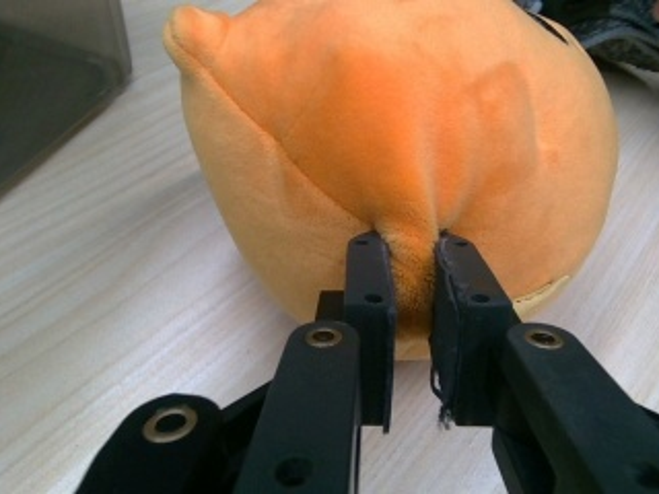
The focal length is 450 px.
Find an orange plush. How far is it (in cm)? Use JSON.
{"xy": [396, 134], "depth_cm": 9.5}
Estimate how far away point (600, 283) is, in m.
0.204
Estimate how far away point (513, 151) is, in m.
0.106
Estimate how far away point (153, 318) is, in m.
0.166
